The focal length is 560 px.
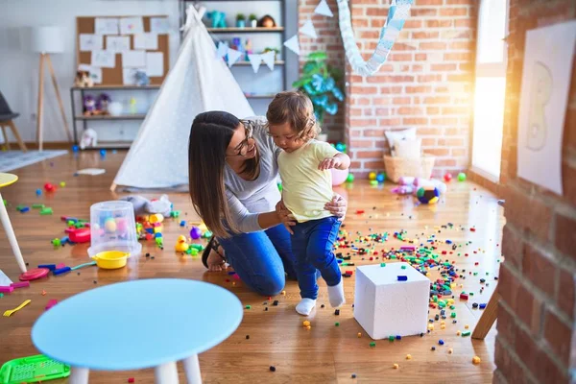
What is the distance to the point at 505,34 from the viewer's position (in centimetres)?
372

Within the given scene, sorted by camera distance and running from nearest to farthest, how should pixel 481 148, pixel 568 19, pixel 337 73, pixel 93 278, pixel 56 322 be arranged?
pixel 568 19 → pixel 56 322 → pixel 93 278 → pixel 481 148 → pixel 337 73

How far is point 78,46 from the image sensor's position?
6449 mm

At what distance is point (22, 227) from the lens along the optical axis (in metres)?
3.17

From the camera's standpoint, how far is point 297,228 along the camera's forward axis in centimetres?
191

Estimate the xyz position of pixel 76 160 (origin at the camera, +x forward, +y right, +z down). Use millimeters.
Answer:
(5582, -2111, -311)

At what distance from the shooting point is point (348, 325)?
74.2 inches

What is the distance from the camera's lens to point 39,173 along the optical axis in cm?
488

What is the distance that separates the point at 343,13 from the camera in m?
2.98

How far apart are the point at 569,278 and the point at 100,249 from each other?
2223 millimetres

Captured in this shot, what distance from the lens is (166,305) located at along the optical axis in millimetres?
1129

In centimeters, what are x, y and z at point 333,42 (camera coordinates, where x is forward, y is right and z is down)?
(573, 47, -153)

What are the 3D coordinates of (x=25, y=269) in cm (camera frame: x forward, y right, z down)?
(241, -113, 33)

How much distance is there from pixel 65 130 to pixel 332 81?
3.38 meters

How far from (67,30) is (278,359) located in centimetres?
590

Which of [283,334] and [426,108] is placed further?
[426,108]

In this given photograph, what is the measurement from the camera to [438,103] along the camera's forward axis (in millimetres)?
4410

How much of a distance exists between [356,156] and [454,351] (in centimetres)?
291

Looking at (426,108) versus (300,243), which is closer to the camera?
(300,243)

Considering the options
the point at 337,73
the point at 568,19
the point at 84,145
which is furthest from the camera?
the point at 84,145

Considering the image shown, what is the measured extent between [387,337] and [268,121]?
796mm

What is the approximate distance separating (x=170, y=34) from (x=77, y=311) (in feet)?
18.9

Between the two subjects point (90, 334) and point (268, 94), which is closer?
point (90, 334)
